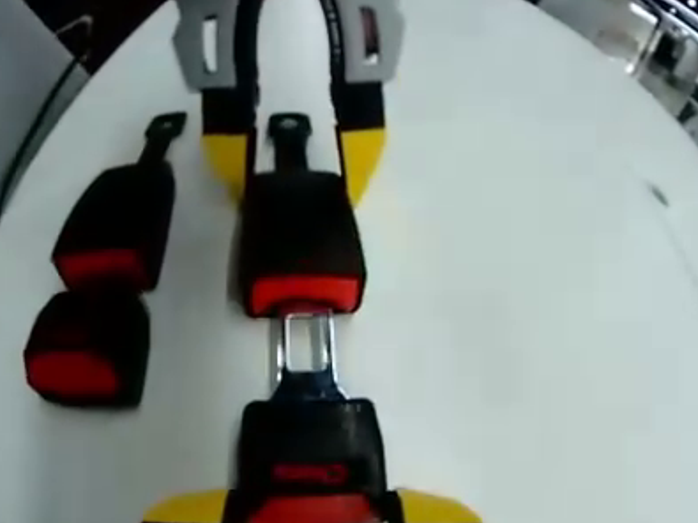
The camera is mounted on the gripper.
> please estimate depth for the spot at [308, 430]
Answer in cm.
That's 11.2 centimeters.
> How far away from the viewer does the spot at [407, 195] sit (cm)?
22.1 centimeters.
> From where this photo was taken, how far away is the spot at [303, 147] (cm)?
The camera is 22.2 centimeters from the spot at [303, 147].
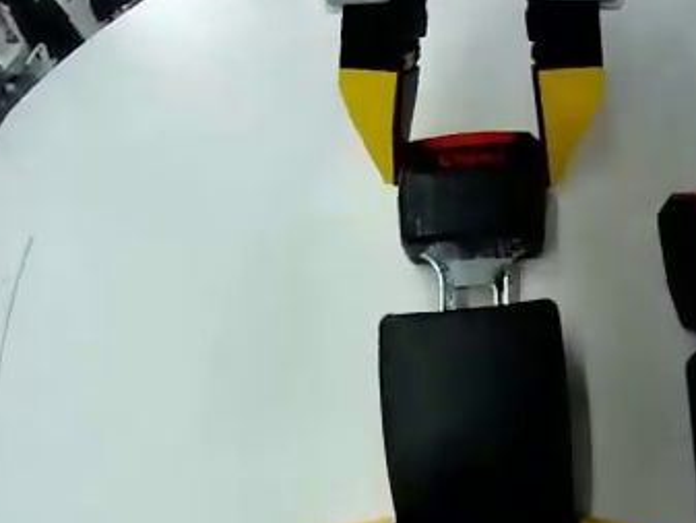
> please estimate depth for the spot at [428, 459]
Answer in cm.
That's 9.7 centimeters.
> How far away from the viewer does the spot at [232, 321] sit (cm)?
17.9 centimeters.
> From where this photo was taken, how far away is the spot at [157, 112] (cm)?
The camera is 28.8 centimeters from the spot at [157, 112].
